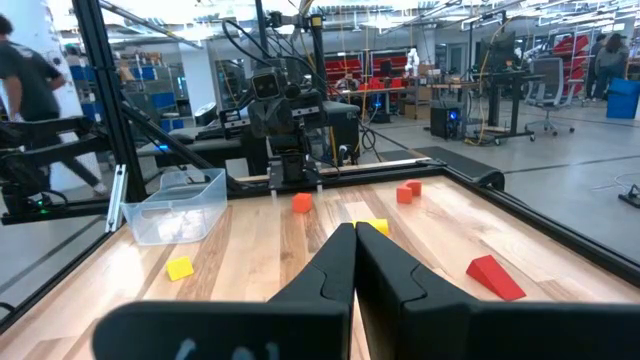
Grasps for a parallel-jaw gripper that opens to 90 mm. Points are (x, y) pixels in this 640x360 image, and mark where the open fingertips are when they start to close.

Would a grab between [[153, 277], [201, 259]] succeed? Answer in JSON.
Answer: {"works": true}

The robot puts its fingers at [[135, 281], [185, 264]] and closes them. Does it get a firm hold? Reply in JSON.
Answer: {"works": false, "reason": "finger_hits_object"}

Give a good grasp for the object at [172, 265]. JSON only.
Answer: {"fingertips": [[159, 276], [199, 263]]}

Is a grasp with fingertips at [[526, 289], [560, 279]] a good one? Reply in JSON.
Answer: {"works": false, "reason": "misses"}

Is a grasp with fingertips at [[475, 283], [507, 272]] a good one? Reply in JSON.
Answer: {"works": true}

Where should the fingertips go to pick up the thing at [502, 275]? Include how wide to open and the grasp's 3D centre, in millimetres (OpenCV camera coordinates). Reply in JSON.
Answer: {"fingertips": [[473, 283], [510, 272]], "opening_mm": 56, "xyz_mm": [204, 116, 392]}

